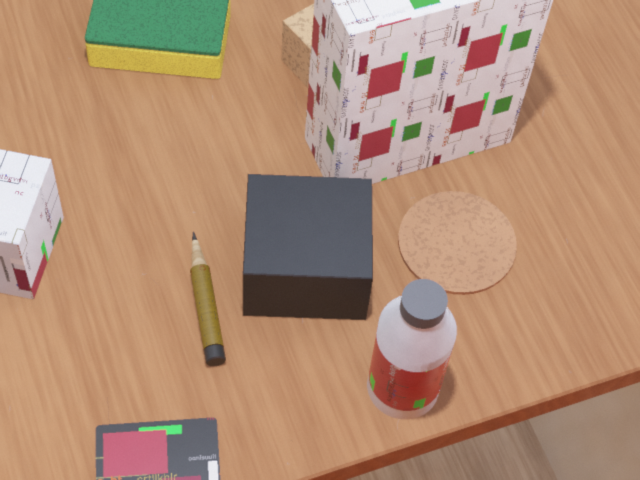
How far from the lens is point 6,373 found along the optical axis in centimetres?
93.9

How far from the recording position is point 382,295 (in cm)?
98.9

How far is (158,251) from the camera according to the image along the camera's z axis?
99.9 cm

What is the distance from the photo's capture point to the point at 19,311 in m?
0.966

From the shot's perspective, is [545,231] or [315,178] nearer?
[315,178]

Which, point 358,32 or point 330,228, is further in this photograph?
point 330,228

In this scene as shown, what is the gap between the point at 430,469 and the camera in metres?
1.800

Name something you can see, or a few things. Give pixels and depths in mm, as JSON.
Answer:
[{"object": "bottle", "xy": [411, 351], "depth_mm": 854}, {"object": "marker", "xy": [206, 307], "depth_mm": 959}]

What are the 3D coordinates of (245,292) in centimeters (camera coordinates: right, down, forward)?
(-5.4, 3.8, 94.2)

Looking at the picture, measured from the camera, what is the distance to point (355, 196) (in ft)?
3.146

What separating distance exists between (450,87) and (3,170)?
0.333m

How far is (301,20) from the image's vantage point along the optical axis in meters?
1.062

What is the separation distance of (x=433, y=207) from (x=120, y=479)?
325 mm

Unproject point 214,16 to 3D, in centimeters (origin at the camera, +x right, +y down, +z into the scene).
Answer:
(-8.8, -18.6, 107.9)

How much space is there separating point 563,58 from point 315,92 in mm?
255

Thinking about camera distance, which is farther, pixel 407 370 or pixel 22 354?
pixel 22 354

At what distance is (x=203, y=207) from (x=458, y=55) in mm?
236

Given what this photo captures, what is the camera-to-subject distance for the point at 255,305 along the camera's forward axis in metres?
0.959
